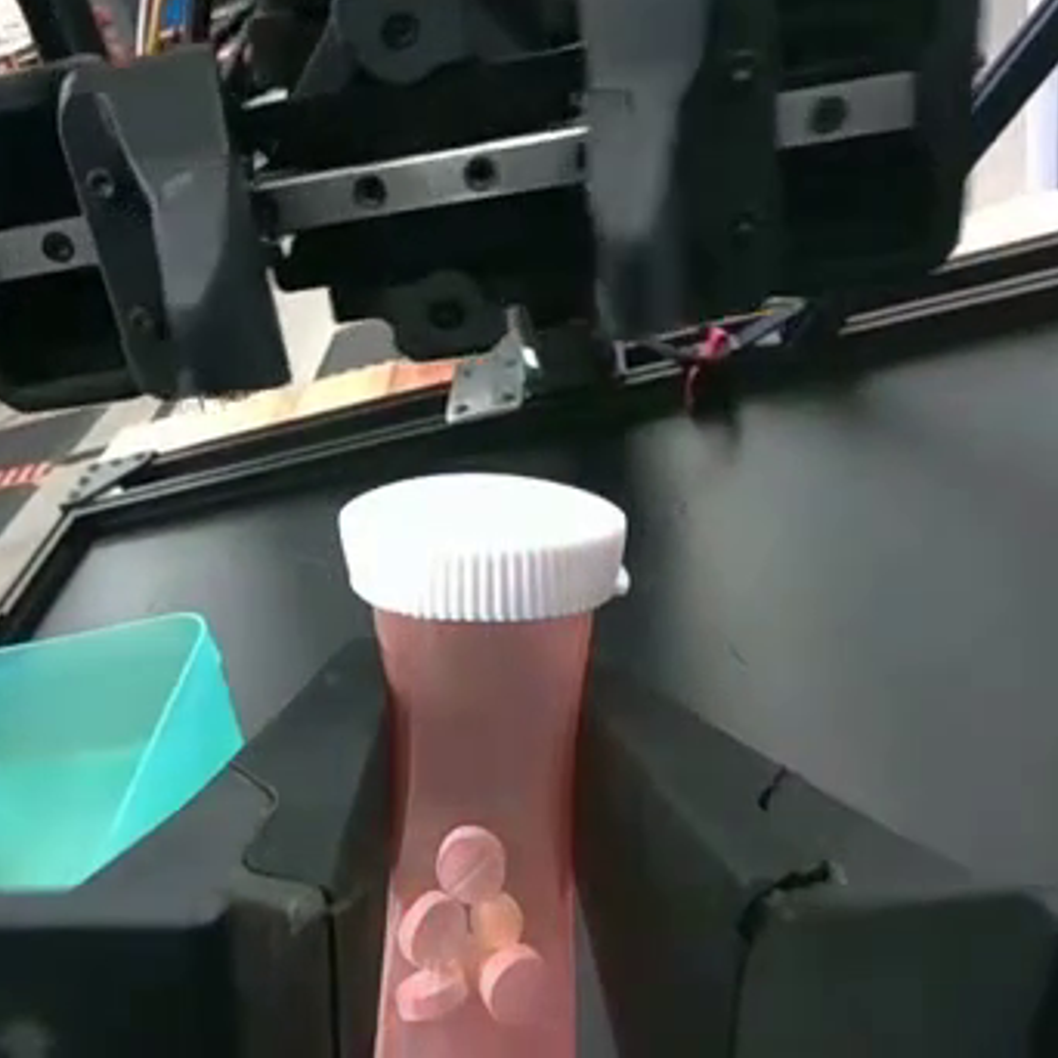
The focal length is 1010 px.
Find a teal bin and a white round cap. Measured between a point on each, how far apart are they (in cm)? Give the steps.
Teal bin: at (63, 734), depth ≈ 49.4 cm
White round cap: at (471, 546), depth ≈ 8.4 cm
Gap across the image ≈ 19.8 cm
Depth gap = 49.4 - 8.4 = 41.0 cm
Distance = sqrt(gap across the image^2 + depth gap^2) = sqrt(19.8^2 + 41.0^2) = 45.5 cm
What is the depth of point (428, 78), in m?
0.18
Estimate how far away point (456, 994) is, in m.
0.09
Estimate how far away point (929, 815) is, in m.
0.33
